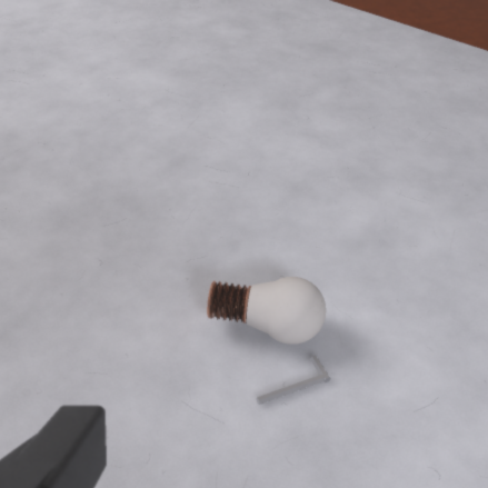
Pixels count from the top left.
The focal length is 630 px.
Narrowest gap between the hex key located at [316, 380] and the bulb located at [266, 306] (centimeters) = 1.0
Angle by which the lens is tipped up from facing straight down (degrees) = 48
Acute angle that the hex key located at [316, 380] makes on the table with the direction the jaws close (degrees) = 24
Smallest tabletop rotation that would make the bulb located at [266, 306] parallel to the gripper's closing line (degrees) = 8
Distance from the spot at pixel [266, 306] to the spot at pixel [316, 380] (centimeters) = 5.6
